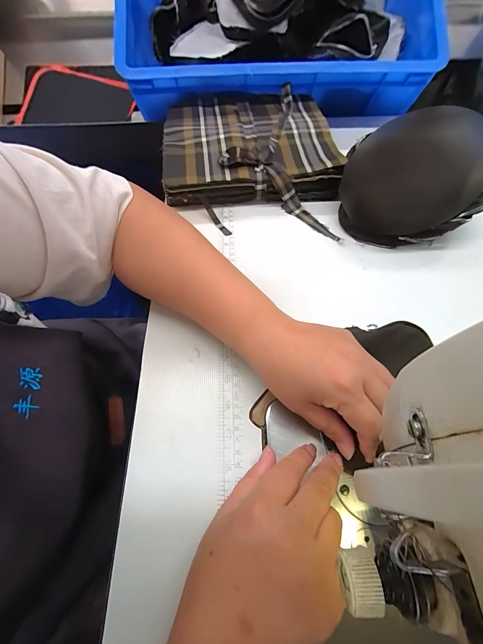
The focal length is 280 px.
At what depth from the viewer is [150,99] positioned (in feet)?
1.538

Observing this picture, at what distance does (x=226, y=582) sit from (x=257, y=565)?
0.022 metres

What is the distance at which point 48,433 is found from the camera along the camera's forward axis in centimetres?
22.0

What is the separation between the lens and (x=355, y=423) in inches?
7.95

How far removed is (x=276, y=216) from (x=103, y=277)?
0.786ft

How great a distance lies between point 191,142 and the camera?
40.7cm

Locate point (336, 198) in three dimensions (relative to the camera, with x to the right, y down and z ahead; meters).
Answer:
(0.136, -0.178, 0.398)

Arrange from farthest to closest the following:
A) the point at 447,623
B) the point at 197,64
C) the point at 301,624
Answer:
1. the point at 197,64
2. the point at 301,624
3. the point at 447,623

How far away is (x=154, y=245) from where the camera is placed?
269mm

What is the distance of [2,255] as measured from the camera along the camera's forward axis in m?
0.202

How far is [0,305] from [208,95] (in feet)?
1.521

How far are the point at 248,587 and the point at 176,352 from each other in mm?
193

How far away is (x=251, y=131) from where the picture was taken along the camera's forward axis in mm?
414

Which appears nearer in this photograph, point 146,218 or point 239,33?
point 146,218

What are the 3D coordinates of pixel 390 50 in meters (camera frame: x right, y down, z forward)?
(0.277, -0.505, 0.513)

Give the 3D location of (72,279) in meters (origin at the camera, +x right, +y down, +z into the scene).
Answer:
(-0.160, -0.040, 0.263)

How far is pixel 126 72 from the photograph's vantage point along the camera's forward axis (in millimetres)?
430

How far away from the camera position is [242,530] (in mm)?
164

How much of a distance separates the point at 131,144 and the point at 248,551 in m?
0.654

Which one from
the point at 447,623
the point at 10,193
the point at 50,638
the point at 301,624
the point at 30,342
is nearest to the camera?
the point at 447,623

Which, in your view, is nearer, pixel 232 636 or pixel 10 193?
pixel 232 636

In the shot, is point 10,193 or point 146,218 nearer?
point 10,193

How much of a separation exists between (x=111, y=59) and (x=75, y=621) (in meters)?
0.981
